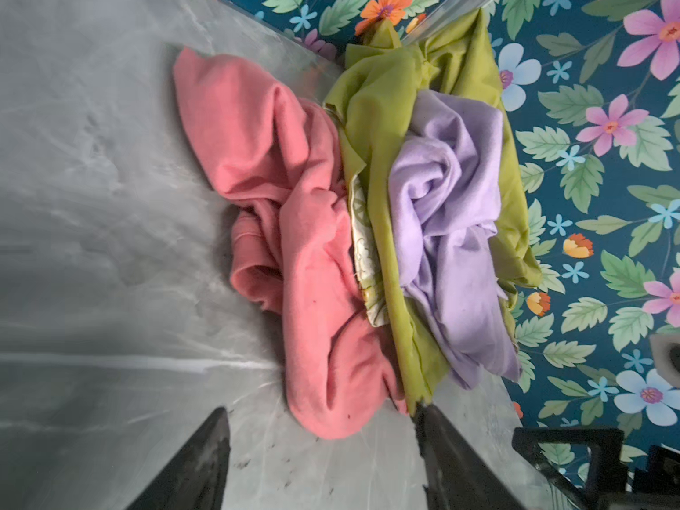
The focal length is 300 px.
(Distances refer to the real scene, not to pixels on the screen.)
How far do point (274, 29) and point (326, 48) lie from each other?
10.3 cm

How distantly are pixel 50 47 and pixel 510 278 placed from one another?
0.372 metres

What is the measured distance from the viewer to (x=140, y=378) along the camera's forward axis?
0.113 metres

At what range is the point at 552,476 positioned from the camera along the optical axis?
8.89 inches

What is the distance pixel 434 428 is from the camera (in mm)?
84

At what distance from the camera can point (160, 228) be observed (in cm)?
13.9

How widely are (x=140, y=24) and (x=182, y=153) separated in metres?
0.081

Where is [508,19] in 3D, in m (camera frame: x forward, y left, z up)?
(0.447, -0.249, 0.328)

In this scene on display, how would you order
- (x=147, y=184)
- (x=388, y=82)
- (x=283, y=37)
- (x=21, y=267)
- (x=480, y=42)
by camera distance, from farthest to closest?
(x=283, y=37) → (x=480, y=42) → (x=388, y=82) → (x=147, y=184) → (x=21, y=267)

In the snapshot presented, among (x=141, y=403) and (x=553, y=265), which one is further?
(x=553, y=265)

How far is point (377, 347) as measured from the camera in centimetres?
20.6

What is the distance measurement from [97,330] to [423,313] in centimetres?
18.7

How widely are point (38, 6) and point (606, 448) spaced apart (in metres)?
0.427

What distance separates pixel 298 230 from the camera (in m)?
0.154

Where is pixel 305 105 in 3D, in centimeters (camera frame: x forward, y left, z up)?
(21.5, 2.6, 10.2)

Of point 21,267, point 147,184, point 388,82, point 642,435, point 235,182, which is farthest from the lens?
point 642,435

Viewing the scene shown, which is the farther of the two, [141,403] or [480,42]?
[480,42]

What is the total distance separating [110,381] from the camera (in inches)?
4.15

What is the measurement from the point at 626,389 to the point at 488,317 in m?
0.444

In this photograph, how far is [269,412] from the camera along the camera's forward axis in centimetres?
15.2

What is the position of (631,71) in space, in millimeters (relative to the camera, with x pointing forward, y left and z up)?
(398, -379, 224)

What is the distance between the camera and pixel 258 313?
16.7cm
